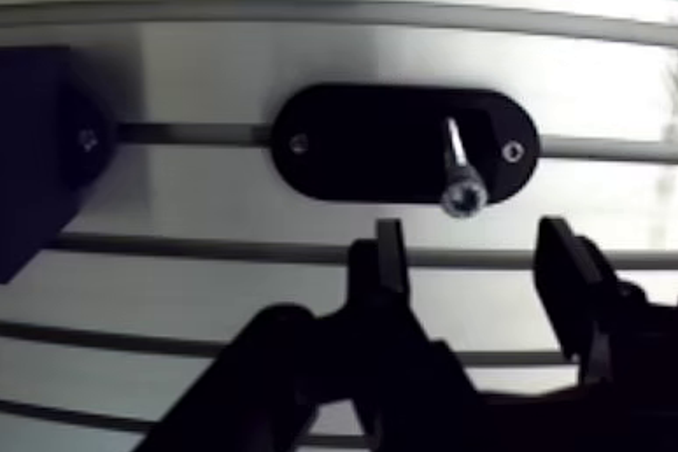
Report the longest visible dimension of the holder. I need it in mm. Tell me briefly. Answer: The overall length of the holder works out to 105 millimetres.
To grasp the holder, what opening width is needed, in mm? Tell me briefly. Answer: The span of the holder from edge to edge is 45 millimetres.
